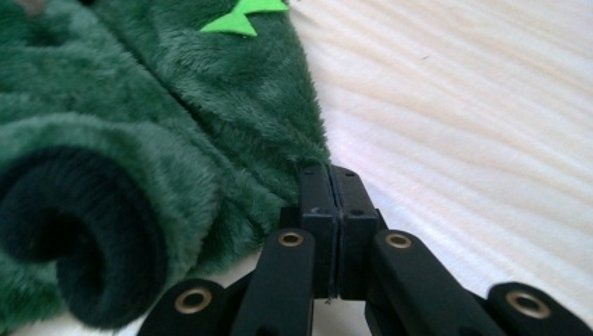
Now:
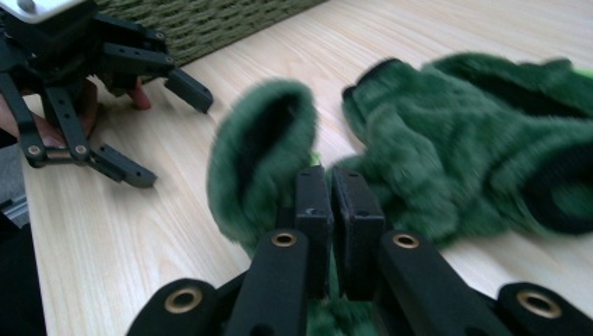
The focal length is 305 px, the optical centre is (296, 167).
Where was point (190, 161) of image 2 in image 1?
out of view
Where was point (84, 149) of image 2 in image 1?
out of view
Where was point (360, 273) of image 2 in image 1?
on the gripper
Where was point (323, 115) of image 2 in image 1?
out of view
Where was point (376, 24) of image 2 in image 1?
out of view
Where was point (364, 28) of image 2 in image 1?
out of view
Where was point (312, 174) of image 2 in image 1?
on the gripper
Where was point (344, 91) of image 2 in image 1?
out of view
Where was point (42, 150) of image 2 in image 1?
out of view
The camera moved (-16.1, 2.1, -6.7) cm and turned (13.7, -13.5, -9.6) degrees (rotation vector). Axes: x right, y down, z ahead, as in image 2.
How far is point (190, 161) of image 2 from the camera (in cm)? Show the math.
Match in image 1: out of view, so can't triangulate
Depth ≈ 23.8 cm
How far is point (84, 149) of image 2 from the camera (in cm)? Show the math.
Match in image 1: out of view, so can't triangulate
Depth ≈ 19.4 cm
